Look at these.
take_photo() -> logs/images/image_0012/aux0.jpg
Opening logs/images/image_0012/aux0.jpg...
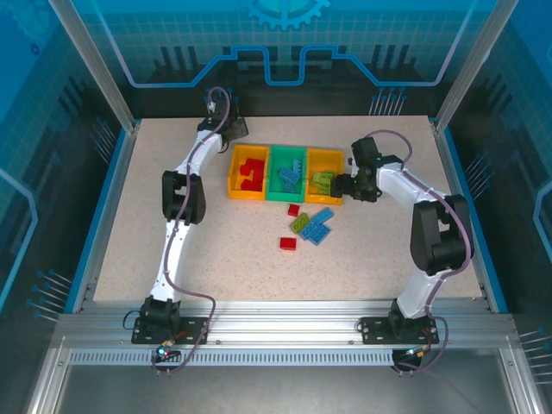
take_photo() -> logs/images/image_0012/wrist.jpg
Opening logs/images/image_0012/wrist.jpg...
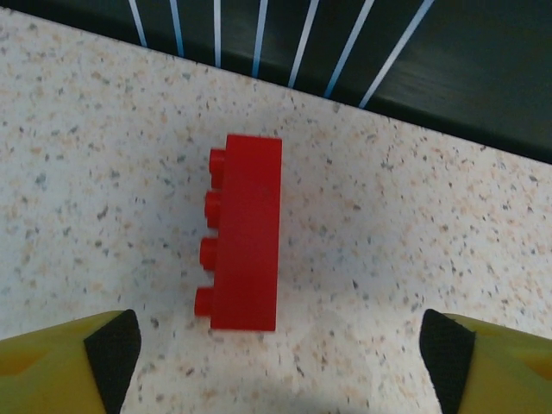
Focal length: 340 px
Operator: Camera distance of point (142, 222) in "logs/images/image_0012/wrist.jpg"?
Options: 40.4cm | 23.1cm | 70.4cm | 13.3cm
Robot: 13.3cm
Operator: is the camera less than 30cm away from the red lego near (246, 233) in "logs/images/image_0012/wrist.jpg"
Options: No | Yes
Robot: Yes
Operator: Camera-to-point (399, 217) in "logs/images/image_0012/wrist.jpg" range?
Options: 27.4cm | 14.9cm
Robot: 14.9cm
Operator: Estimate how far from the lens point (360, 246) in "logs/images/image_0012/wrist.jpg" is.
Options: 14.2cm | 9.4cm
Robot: 14.2cm
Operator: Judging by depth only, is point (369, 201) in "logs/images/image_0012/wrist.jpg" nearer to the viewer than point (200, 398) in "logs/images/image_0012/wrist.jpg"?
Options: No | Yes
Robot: No
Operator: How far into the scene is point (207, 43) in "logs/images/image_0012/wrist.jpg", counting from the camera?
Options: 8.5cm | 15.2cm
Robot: 15.2cm
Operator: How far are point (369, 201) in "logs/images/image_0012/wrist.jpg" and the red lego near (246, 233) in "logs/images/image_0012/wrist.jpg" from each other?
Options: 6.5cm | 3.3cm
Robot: 6.5cm
